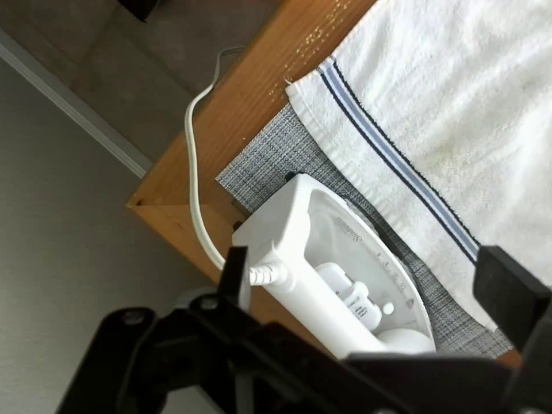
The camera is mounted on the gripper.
At what distance from the camera does the surface at 338,340 appear? I need it in mm. Leave out the unit. -> 301
How distant is the surface at 279,88 from the grey mat located at 282,150? I need it in mm. Leave out the unit. -> 56
Between the surface at 38,248 and the grey mat located at 282,150, which is nearer the lens? -> grey mat located at 282,150
distance camera the surface at 326,331
I need it in mm. Leave out the unit. -> 301
distance from camera to the surface at 279,88? I need it in mm. Leave out the unit. -> 383
From the camera's point of view, which is nearer: the surface at 532,138 or the surface at 39,265? -> surface at 532,138
How far off is the surface at 225,141 from whoever took this picture? I need it in mm. Leave out the unit. -> 405
What's the straight distance from the surface at 225,141 over to the surface at 38,248? I need it in mm. Leave out the unit. -> 444
